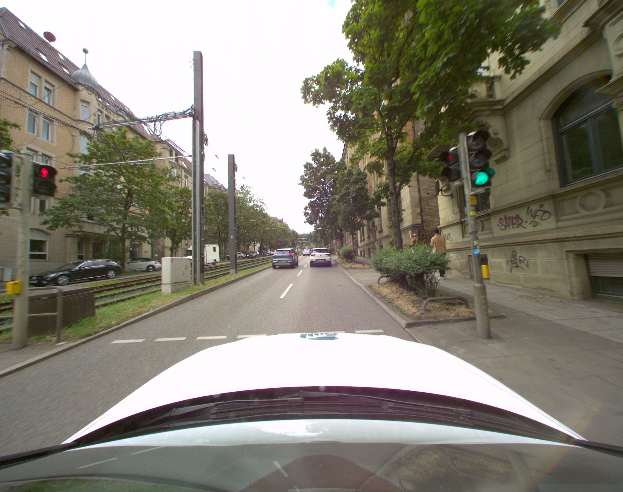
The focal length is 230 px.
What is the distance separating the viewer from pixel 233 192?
13826 mm

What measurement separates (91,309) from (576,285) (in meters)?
10.1

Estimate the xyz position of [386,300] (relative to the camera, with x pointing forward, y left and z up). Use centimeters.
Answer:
(599, -182, -142)

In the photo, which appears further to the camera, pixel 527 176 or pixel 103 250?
pixel 103 250

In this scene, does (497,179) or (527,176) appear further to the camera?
(497,179)

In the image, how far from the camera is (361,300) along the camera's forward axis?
6768 millimetres

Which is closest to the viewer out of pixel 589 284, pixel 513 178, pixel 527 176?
pixel 589 284

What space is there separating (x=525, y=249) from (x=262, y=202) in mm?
45599

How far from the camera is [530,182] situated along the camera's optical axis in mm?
5771

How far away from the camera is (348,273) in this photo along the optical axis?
1325 cm

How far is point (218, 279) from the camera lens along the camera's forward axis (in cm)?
1222

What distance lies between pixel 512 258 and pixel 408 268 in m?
3.74

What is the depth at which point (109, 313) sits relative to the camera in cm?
509

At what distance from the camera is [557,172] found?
209 inches

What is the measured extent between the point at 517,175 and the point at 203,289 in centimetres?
1010

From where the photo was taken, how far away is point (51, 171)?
13.8ft

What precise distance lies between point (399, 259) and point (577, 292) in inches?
144

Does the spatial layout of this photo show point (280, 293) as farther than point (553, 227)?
Yes

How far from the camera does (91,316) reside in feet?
15.6

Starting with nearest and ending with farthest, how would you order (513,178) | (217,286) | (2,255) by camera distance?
(513,178) → (217,286) → (2,255)

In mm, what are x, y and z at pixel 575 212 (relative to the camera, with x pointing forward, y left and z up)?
(4876, -5422, 657)

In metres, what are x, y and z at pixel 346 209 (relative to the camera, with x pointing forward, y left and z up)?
(14.93, -1.96, 2.20)

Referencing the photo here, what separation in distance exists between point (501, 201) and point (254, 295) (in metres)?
8.01
